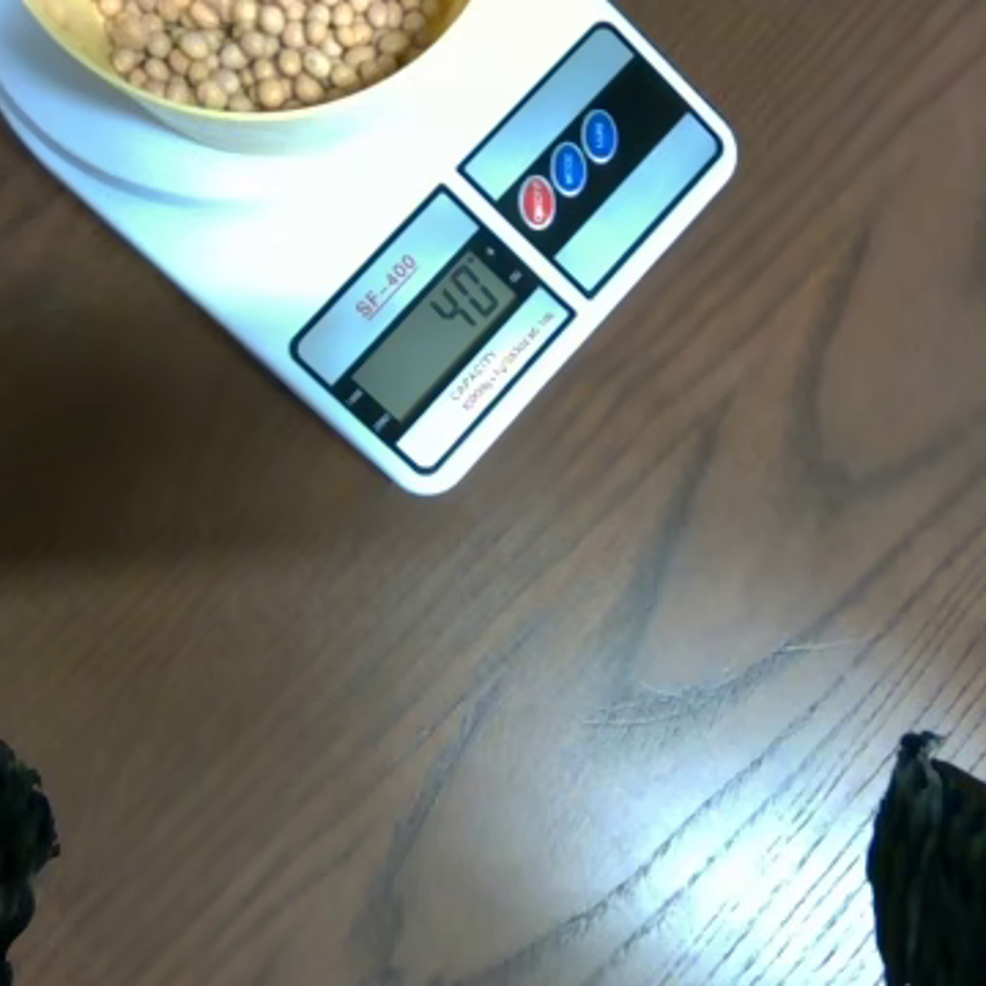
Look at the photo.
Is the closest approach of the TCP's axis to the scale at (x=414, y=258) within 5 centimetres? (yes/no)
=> Yes.
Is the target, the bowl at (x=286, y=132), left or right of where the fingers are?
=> Left.
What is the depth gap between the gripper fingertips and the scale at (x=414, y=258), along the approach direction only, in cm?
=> 19.3 centimetres.
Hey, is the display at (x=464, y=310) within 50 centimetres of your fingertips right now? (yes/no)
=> Yes.
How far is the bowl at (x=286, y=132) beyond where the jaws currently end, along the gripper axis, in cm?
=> 16.9 centimetres.
